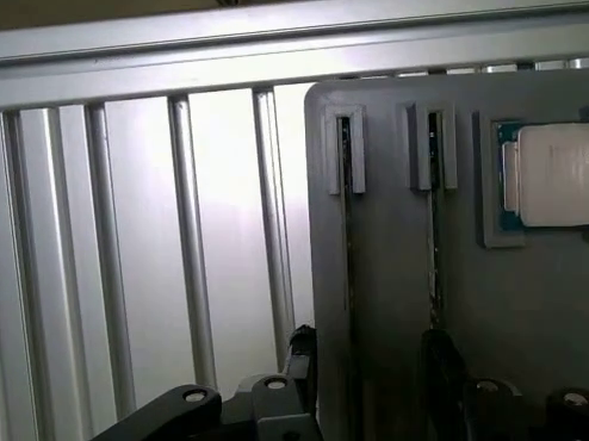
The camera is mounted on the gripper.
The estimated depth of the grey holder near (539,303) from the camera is 0.20 m.
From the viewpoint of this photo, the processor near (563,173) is 0.18 m away.
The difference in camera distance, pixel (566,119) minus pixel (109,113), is -0.03 m.
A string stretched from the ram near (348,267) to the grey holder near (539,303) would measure 0.09 m.
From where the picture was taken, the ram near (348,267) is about 0.20 m away.
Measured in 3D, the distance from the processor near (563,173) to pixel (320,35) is 0.12 m.
